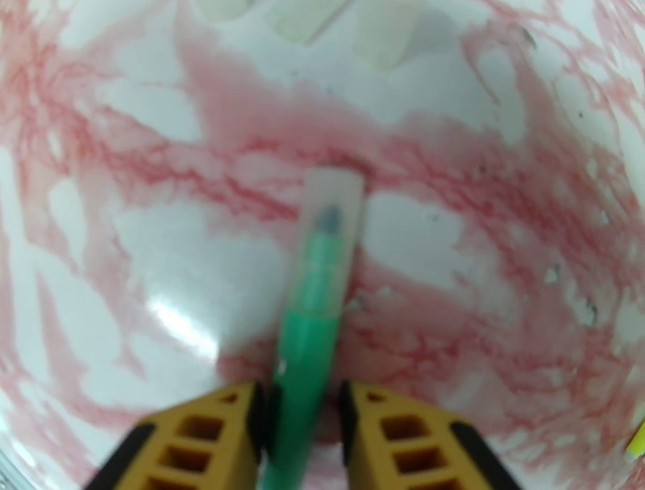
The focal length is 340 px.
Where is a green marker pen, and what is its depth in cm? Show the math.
Pixel: (330, 213)
Opposite edges: (281, 325), (337, 335)
Size in the image = √((337 - 281)² + (335 - 325)²) = 57 px
Physical size ≈ 1.5 cm
Depth = focal length · physical size / size in the image = 340 · 1.5 / 57 = 8.9 cm
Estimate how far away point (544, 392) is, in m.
0.09
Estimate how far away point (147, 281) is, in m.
0.10
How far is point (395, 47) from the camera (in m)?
0.09
